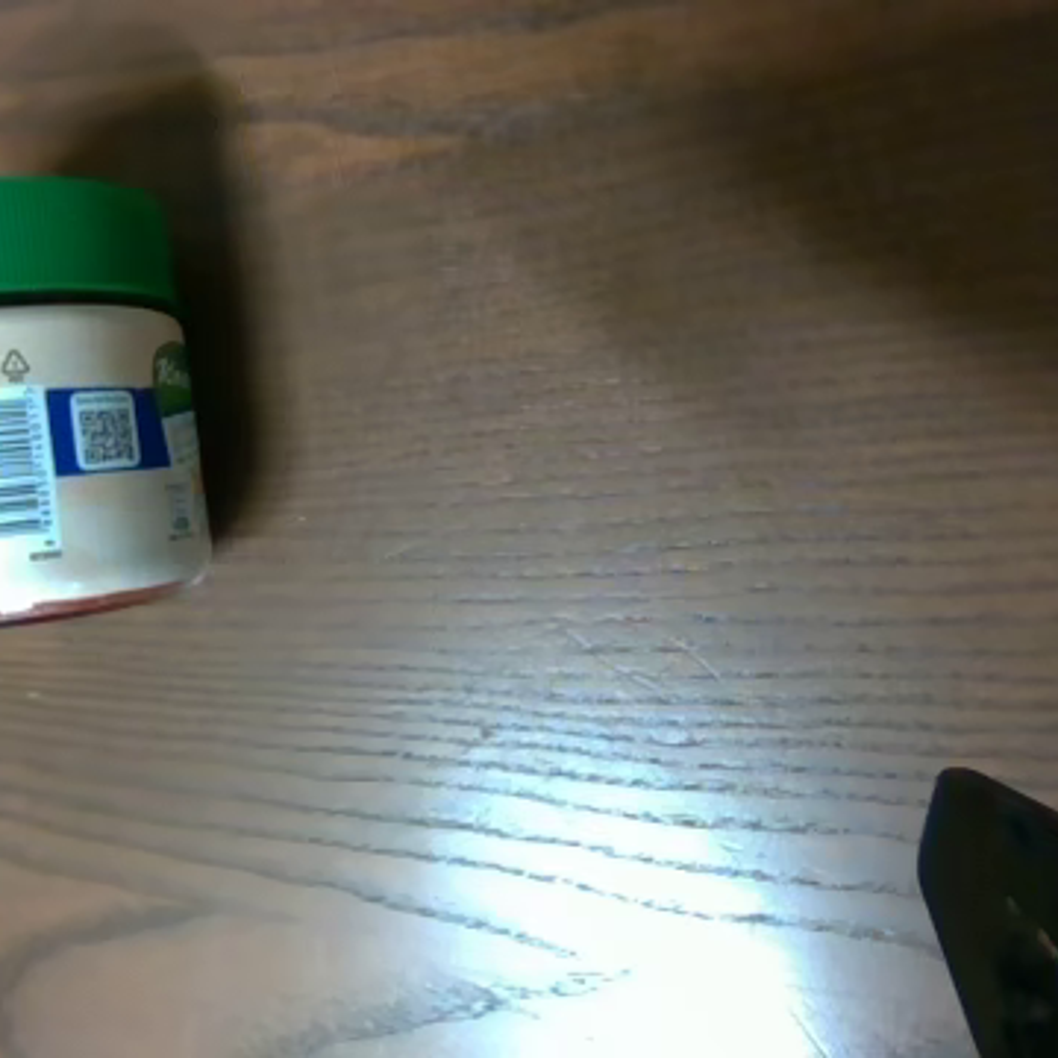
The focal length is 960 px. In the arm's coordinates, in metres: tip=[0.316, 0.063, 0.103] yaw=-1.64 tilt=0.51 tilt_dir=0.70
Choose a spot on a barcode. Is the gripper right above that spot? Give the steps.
Barcode: at (4, 412)
Where the gripper would land: (618, 655)
Gap right in the picture ~ -0.104 m
Gap up in the picture ~ 0.049 m
Picture right, in the arm's axes = (cos(yaw), sin(yaw)) = (cos(-1.64), sin(-1.64)) = (-0.069, -0.998)
Picture up, in the arm's axes = (-sin(yaw), cos(yaw)) = (0.998, -0.069)
Move = gap right * picture right + gap up * picture up = -0.104 * (-0.069, -0.998) + 0.049 * (0.998, -0.069) = (0.056, 0.100) m
Target = tip + move = (0.316, 0.063) + (0.056, 0.100) = (0.372, 0.163) m
Distance to move = sqrt(0.056**2 + 0.100**2) = 0.115 m
Lined up (within 0.02 m)? 0.115 >= 0.02, so no
